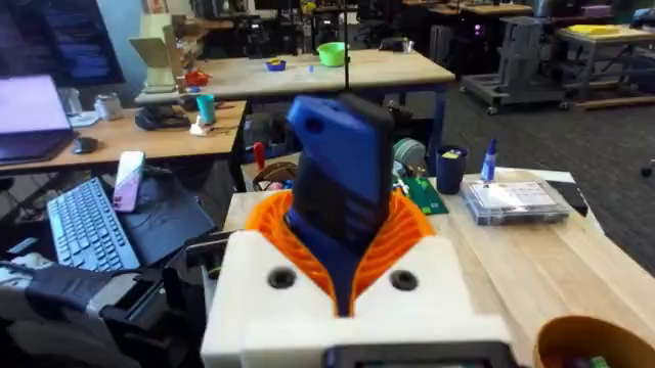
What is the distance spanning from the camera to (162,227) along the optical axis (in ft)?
2.683

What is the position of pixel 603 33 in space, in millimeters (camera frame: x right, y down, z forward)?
(2495, -1342, 3436)

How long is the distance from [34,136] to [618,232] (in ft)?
9.594

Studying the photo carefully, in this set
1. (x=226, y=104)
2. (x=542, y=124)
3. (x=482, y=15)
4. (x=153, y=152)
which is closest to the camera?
(x=153, y=152)

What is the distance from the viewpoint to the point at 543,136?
3212 millimetres

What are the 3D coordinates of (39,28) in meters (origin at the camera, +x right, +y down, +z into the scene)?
(-1.205, -0.622, 1.540)

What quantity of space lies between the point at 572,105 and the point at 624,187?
1.542 metres

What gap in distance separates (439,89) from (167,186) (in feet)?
5.878

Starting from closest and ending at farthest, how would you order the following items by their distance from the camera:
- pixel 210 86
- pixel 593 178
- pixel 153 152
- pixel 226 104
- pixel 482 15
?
pixel 153 152, pixel 226 104, pixel 210 86, pixel 593 178, pixel 482 15

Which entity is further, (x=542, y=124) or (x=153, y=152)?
(x=542, y=124)

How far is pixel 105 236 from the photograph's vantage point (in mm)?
787

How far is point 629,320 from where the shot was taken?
571mm

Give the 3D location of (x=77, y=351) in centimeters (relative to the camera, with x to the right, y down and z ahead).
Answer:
(-29.7, 20.1, 43.5)

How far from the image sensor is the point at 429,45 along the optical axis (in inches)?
196.76

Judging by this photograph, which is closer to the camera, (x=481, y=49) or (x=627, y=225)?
(x=627, y=225)

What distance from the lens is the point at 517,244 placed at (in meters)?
0.736

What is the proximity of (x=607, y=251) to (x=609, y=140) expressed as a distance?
301.5 cm

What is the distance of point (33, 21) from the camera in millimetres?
1527

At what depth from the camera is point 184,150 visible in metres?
1.452

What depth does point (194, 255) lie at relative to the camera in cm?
28.1

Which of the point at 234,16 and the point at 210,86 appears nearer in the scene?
the point at 210,86

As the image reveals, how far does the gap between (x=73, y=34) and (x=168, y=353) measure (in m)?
1.718

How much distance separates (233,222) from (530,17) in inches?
161.51
